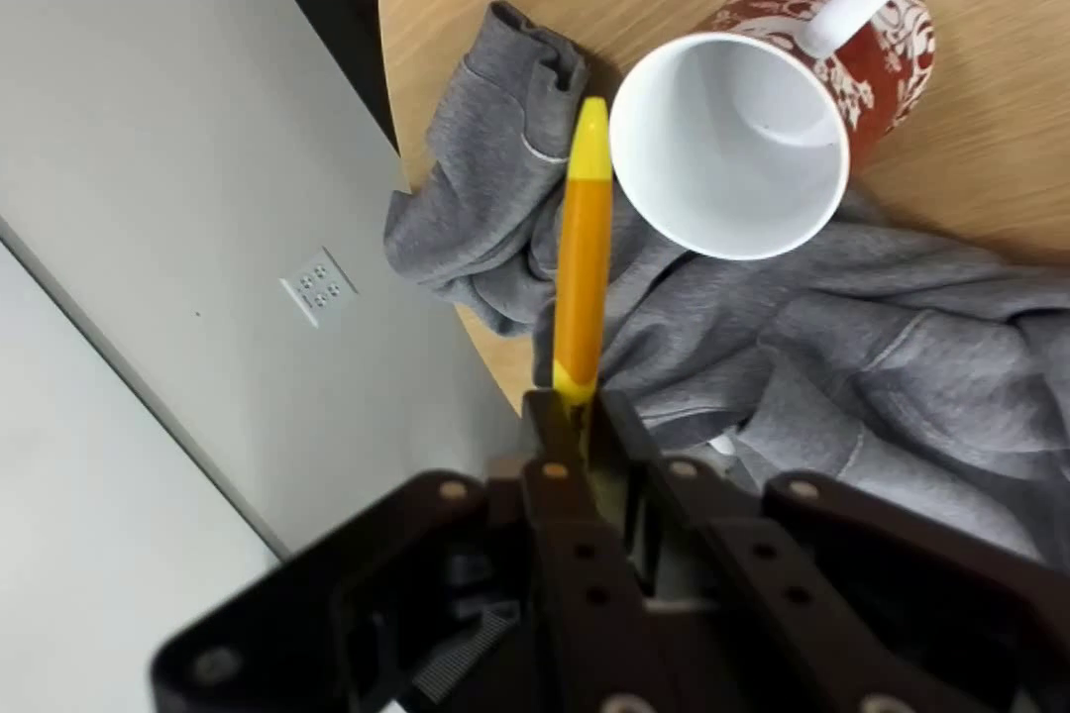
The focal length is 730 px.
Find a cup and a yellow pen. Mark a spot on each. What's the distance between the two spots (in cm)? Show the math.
Cup: at (759, 105), depth ≈ 33.4 cm
Yellow pen: at (588, 191), depth ≈ 15.8 cm
Offset across the image ≈ 13.9 cm
Depth offset = 33.4 - 15.8 = 17.6 cm
Total distance = sqrt(offset across the image^2 + depth offset^2) = sqrt(13.9^2 + 17.6^2) = 22.4 cm
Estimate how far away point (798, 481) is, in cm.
12.2
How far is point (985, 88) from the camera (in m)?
0.283
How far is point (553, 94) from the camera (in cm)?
36.5
